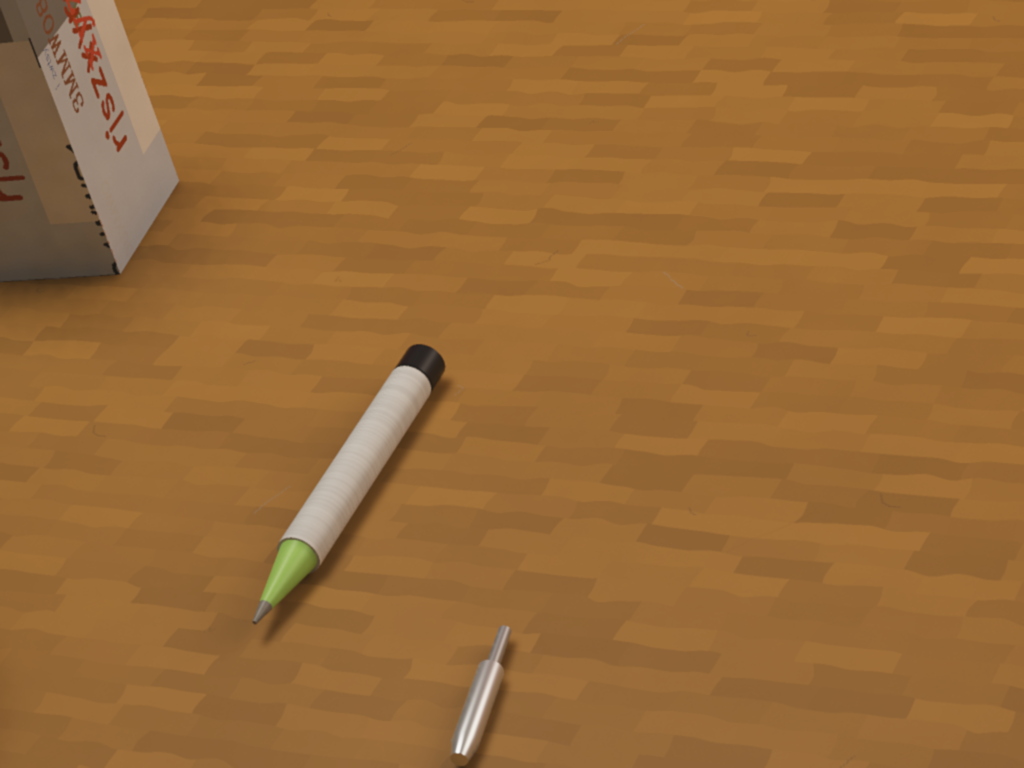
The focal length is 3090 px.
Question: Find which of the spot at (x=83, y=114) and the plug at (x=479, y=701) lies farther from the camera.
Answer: spot at (x=83, y=114)

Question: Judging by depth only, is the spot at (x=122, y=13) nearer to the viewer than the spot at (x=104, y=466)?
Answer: No.

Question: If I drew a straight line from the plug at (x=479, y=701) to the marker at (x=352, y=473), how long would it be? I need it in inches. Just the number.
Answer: 4.9

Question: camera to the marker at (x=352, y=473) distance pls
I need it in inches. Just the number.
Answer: 38.5

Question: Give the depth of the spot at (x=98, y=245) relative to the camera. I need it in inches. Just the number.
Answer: 44.8

